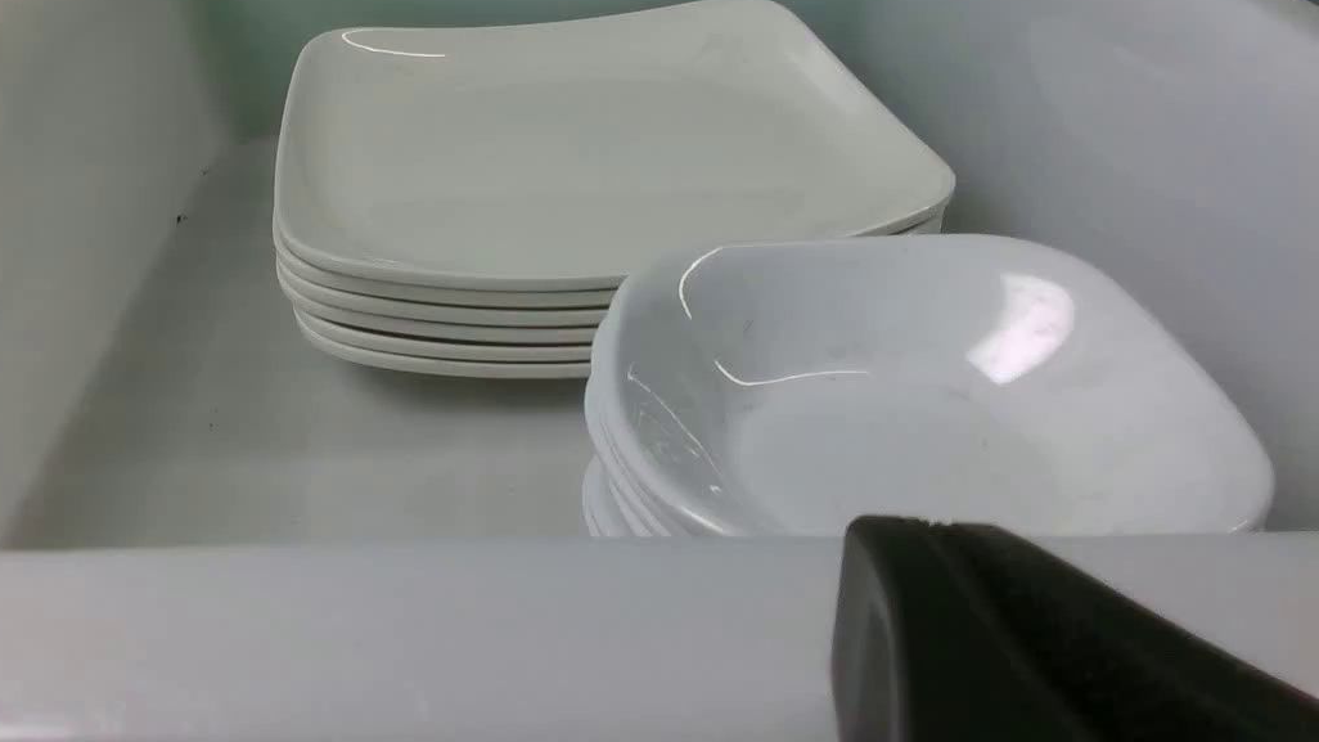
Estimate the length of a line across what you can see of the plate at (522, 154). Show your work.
Real size ≈ 23.1 cm
Edges: (277, 175), (902, 124)
Size in the image = √((902 - 277)² + (175 - 124)²) = 627 px
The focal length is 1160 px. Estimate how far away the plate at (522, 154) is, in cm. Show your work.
Distance from the camera = focal length × real size / size in the image = 1160 × 23.1 / 627 = 42.7 cm
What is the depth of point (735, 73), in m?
0.503
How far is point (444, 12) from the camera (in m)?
0.576
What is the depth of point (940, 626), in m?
0.093
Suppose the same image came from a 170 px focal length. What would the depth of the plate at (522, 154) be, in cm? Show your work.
Distance from the camera = focal length × real size / size in the image = 170 × 23.1 / 627 = 6.3 cm
